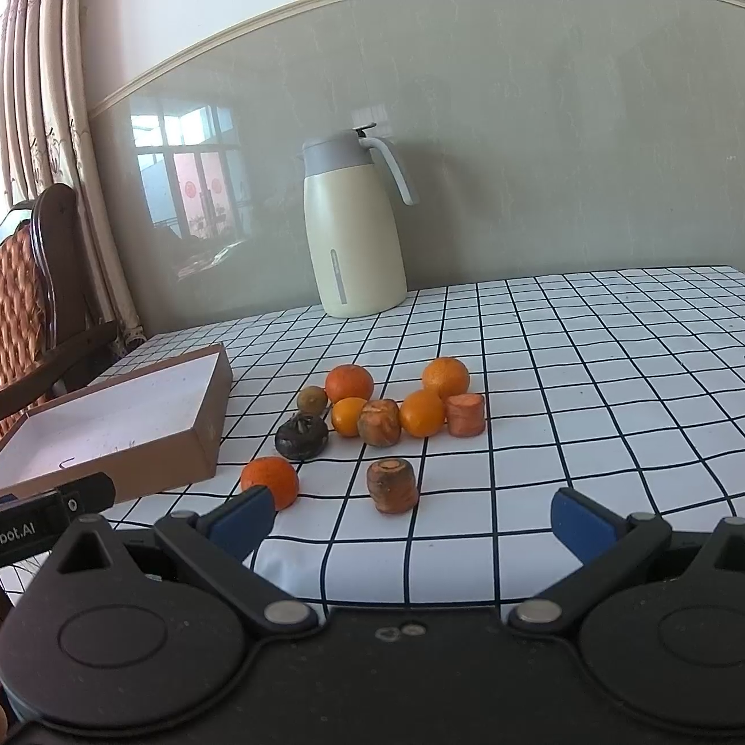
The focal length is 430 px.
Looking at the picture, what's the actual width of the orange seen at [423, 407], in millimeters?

Around 33 millimeters, I'd say.

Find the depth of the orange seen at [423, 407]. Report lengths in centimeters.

Maybe 31.1 centimeters.

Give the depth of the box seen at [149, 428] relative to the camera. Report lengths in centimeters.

Its depth is about 40.5 centimeters.

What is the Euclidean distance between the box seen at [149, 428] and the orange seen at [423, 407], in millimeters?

It's about 313 millimeters.

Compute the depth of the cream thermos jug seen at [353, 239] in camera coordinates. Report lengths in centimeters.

56.1 centimeters.

